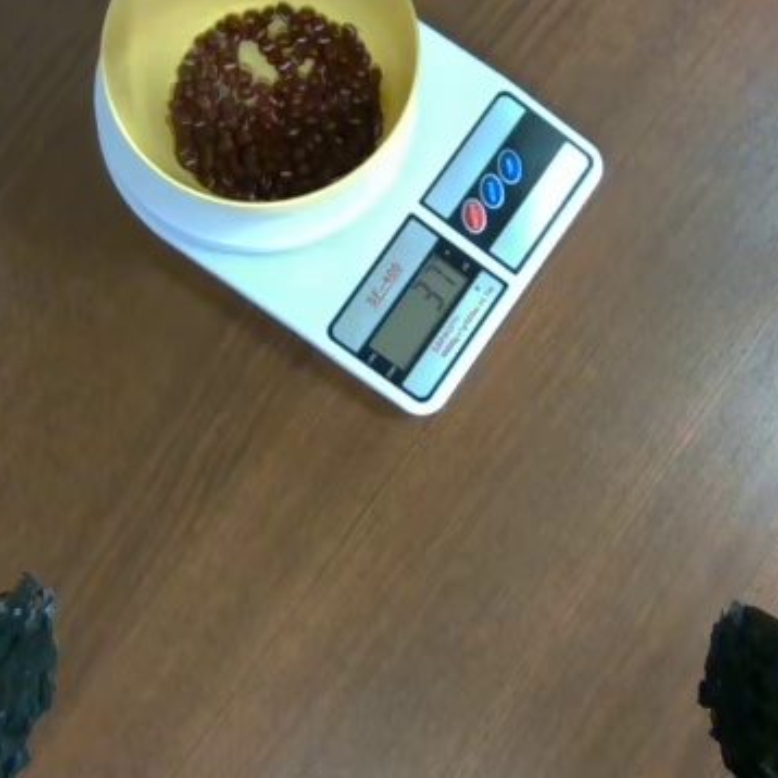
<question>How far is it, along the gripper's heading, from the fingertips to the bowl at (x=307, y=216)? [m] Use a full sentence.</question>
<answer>The forward distance from the fingertips along the gripper's axis to the bowl at (x=307, y=216) is 0.208 m.</answer>
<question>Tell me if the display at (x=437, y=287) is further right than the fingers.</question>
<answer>yes</answer>
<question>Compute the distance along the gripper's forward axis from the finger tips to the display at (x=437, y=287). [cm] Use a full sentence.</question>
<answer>The remaining forward travel before the fingers are even with the display at (x=437, y=287) is 23.6 cm.</answer>
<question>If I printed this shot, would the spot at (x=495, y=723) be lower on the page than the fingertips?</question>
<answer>Yes.</answer>
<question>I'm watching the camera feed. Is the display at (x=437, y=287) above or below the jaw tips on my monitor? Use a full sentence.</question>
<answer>In the image, the display at (x=437, y=287) is above the jaw tips.</answer>
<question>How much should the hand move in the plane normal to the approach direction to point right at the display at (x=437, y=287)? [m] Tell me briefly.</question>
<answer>You'd move 0.020 m right and 0.028 m down.</answer>
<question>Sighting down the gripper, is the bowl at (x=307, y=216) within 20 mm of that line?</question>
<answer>no</answer>
